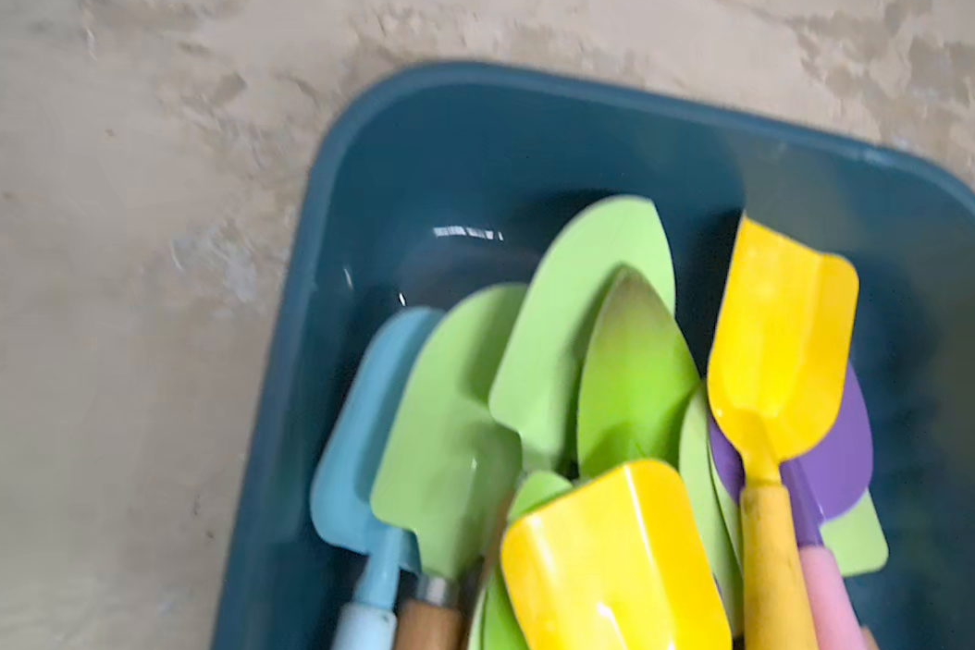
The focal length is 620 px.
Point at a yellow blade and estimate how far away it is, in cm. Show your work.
Pixel: (777, 368)
Edges: (754, 481), (803, 246)
Size in the image = √((803 - 754)² + (481 - 246)²) = 240 px
Actual size ≈ 8.8 cm
Distance from the camera = focal length · actual size / size in the image = 620 · 8.8 / 240 = 22.7 cm
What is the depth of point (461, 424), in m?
0.213
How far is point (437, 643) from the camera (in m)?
0.202
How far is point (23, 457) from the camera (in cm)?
21.1
